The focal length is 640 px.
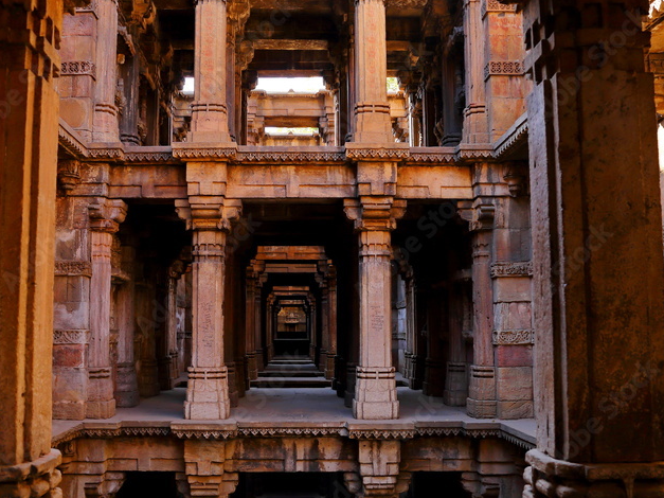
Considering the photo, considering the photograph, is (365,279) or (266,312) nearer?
(365,279)

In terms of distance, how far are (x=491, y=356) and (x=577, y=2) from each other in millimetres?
8408

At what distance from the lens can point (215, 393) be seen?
1000 centimetres

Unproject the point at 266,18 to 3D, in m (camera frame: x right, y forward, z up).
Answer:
(-1.49, 14.53, 5.17)

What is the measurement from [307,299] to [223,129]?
21.2 metres

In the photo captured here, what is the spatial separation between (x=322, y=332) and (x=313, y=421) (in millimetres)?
14377

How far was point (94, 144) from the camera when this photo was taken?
10.4m

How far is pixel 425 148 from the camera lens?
1103 cm

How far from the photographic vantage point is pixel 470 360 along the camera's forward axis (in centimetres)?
1226

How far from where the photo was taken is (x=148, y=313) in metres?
13.9

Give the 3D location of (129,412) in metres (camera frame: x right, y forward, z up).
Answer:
(-3.56, 10.95, -2.88)

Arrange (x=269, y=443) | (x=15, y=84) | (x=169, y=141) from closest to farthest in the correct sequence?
(x=15, y=84) → (x=269, y=443) → (x=169, y=141)

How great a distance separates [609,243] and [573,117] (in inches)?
24.7

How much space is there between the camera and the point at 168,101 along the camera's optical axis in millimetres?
17113

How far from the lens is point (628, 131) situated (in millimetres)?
3156

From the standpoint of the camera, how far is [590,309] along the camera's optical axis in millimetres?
3058

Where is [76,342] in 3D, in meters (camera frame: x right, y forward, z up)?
(-4.19, 10.23, -1.54)

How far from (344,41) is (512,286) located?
6371mm

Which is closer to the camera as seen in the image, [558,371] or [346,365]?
[558,371]

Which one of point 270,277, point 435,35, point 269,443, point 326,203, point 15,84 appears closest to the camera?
point 15,84

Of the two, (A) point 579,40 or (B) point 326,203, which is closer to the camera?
(A) point 579,40

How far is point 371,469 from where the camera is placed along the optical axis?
32.0 feet

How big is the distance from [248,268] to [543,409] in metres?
16.8
